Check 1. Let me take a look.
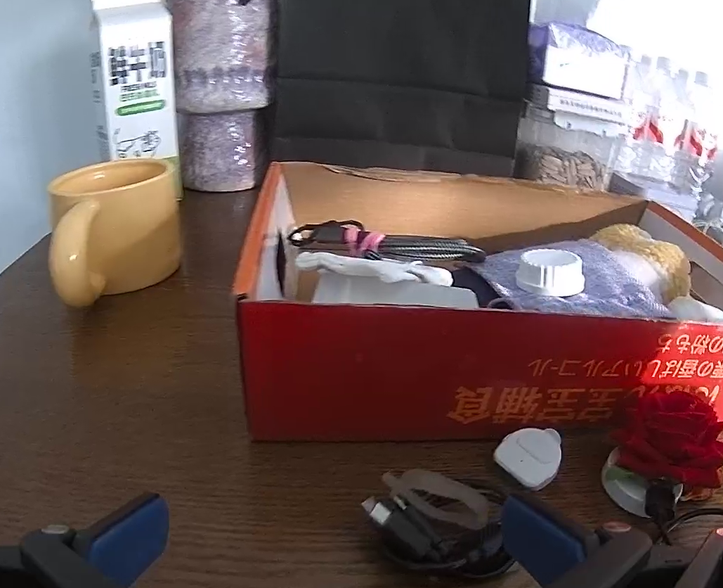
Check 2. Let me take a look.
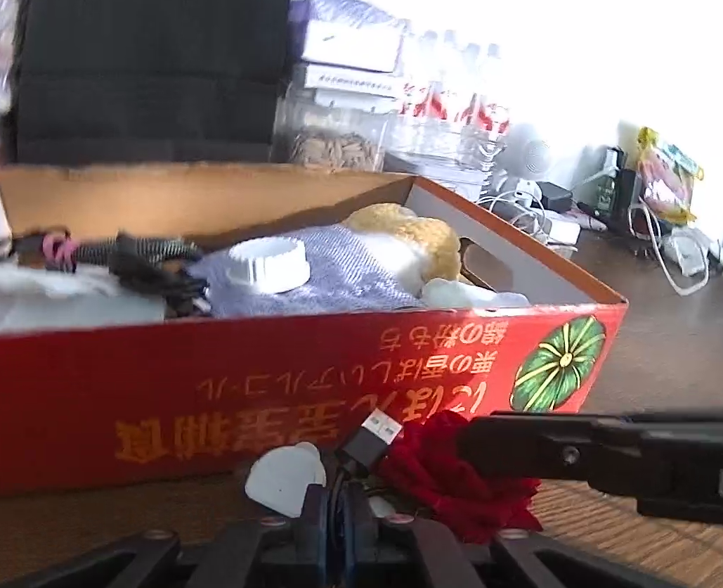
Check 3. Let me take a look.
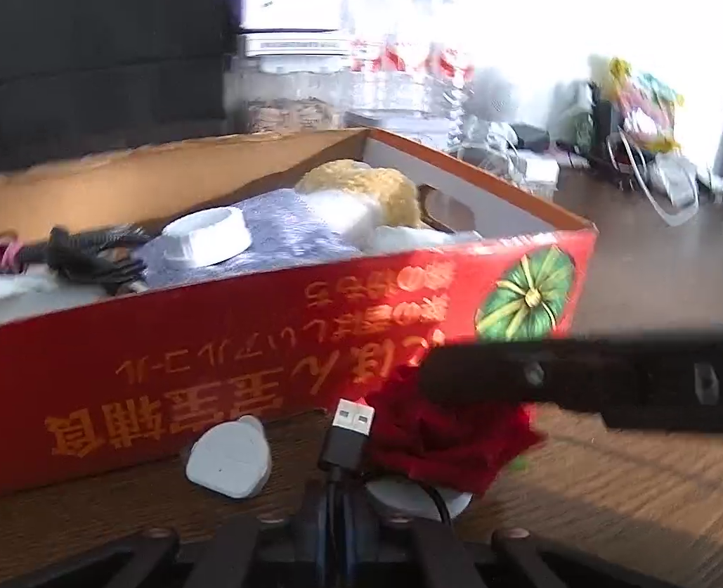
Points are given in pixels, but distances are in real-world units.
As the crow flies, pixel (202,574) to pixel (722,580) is 18.4 centimetres.
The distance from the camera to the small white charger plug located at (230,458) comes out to 16.8 centimetres.
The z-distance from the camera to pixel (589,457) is 19.5 centimetres.
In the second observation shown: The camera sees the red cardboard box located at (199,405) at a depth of 16.6 centimetres.
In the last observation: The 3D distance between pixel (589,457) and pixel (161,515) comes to 16.7 centimetres.
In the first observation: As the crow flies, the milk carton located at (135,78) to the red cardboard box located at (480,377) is 43.7 centimetres.
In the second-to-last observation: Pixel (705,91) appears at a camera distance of 81.0 centimetres.
